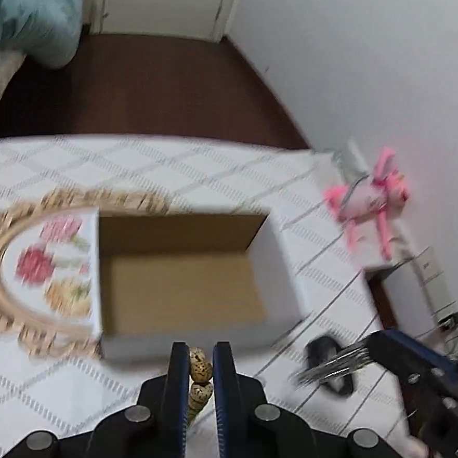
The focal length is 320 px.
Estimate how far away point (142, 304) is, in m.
0.310
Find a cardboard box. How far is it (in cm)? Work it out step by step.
Location: (196, 278)
Endpoints: (98, 288), (294, 279)
Size in the image = √((294 - 98)² + (288 - 279)²) = 196 px
Physical size ≈ 19.1 cm
Depth = focal length × physical size / size in the image = 320 × 19.1 / 196 = 31.2 cm
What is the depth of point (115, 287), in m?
0.313
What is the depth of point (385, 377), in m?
0.329
